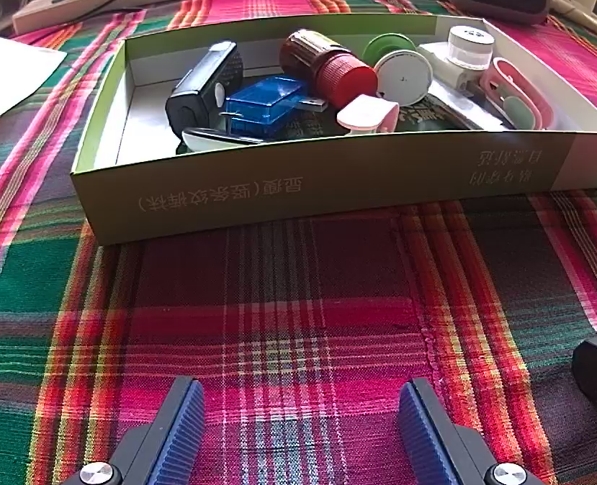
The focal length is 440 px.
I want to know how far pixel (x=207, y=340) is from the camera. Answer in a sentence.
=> Pixel (x=207, y=340) sits about 0.137 meters away.
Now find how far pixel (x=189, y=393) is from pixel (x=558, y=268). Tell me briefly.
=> approx 0.146 meters
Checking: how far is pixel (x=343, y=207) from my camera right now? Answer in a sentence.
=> It's about 0.172 meters away.
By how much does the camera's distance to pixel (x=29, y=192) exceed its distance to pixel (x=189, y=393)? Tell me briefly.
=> 0.087 meters, approximately.
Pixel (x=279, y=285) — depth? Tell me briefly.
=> Estimated at 0.153 meters.
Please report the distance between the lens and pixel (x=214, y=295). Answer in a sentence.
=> It's roughly 0.150 meters from the lens.
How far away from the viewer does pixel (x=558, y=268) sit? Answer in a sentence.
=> That's 0.158 meters.
